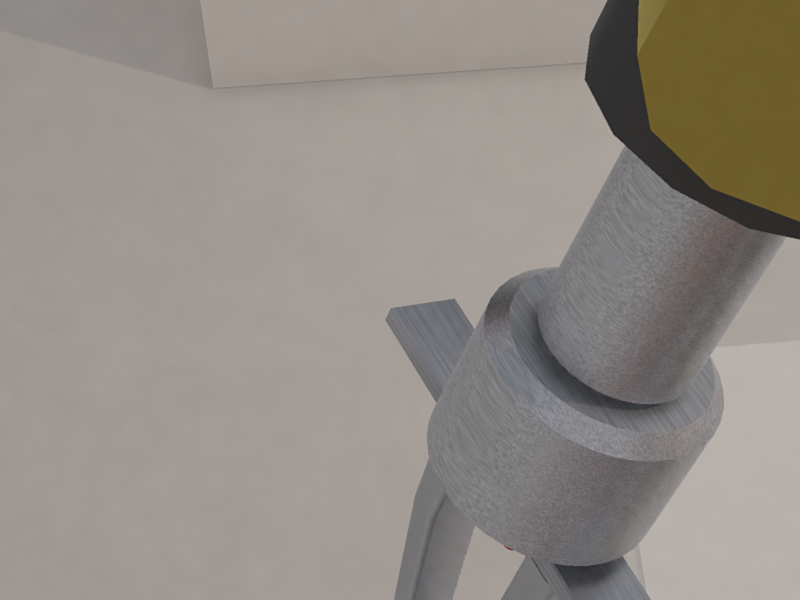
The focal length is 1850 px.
Q: Depth to the spot at (545, 17), please. [centimetres] Roughly is fine.
A: 201
Q: how far away is the spot at (607, 217) from the camera in this shot
[centimetres] Roughly is fine.
A: 42
Q: What's the distance to the spot at (439, 361) from the camera position? [centimetres] Roughly is fine.
A: 51
Q: Depth reading at the spot at (583, 29)? [centimetres] Roughly is fine.
A: 204
Q: Compared with the spot at (600, 19), is the spot at (189, 69) farther from the camera? (Y/N)
A: Y
